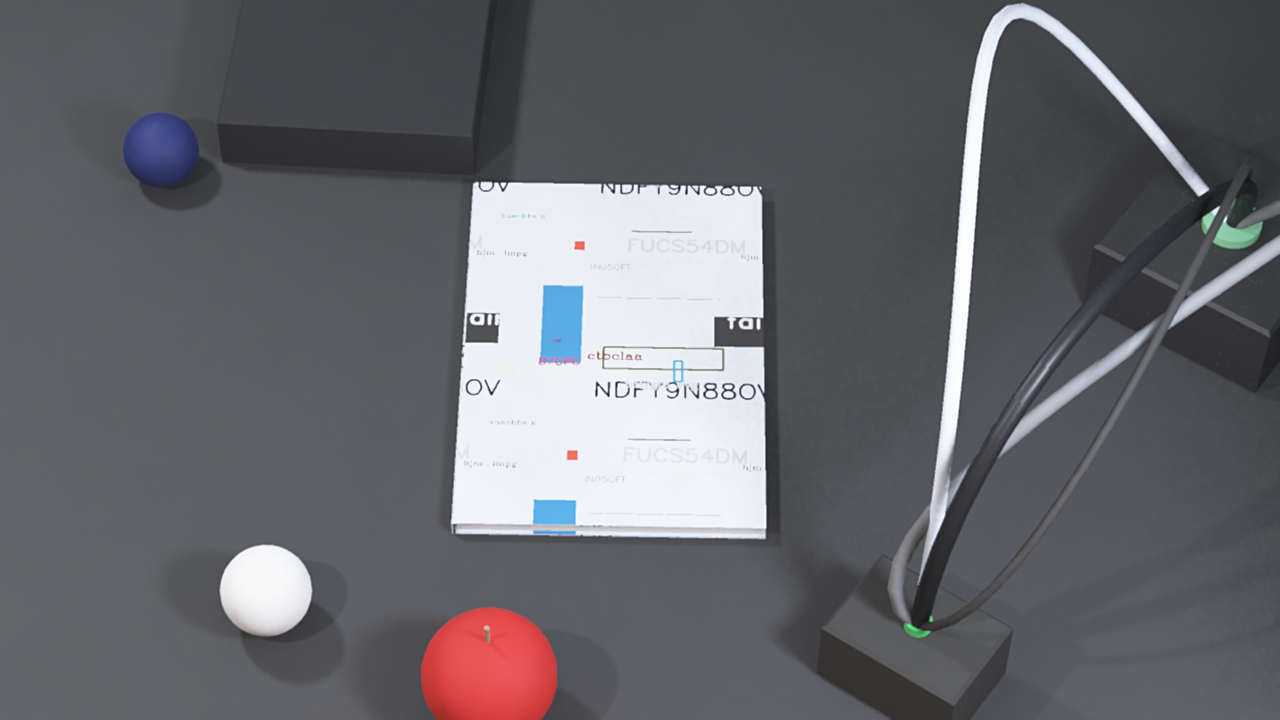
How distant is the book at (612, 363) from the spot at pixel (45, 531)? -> Approximately 0.29 m.
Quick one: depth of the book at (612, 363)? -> Approximately 1.56 m.
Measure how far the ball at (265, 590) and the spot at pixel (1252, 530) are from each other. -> Approximately 0.48 m.
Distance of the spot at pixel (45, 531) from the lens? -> Approximately 1.50 m.
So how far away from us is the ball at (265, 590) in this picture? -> Approximately 1.43 m.
